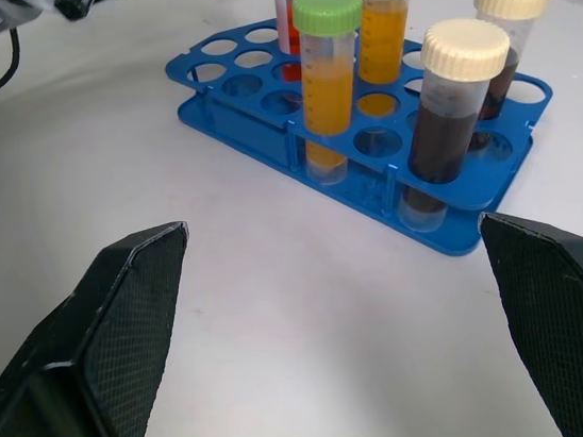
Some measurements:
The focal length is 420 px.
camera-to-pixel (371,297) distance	22.2 cm.
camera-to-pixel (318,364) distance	20.2 cm.
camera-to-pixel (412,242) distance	24.3 cm.
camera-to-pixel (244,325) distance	21.7 cm.
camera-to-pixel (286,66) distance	29.9 cm.
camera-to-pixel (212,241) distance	25.4 cm.
